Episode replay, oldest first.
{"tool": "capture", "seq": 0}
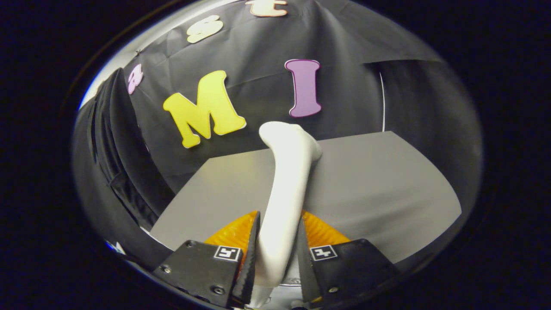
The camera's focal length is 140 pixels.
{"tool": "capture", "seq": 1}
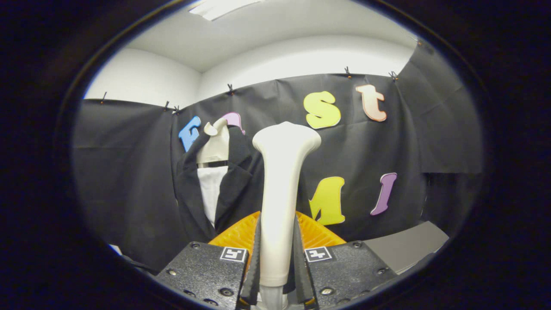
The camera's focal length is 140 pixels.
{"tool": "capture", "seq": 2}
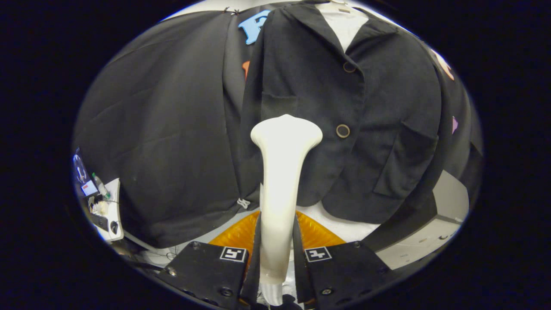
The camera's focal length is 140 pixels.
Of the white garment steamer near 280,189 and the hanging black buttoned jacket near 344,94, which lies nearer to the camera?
the white garment steamer

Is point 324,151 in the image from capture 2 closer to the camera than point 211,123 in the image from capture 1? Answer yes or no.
yes

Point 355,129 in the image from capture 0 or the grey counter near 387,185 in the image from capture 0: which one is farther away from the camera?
point 355,129 in the image from capture 0

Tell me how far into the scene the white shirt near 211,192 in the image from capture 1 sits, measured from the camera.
30.4 cm

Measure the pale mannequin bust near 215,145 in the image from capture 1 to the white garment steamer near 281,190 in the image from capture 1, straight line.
28.8 cm

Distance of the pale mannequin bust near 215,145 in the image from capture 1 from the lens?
34.3 cm

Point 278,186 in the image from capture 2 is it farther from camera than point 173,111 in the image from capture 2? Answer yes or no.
no

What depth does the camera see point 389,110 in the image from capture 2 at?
13.5 cm

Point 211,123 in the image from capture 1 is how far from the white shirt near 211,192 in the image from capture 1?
71.4 cm

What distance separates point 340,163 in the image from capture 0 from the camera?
21.1 cm

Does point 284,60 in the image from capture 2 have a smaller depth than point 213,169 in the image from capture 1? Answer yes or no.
yes

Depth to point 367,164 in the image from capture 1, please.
61.4 cm

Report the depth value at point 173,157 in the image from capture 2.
65.1 cm

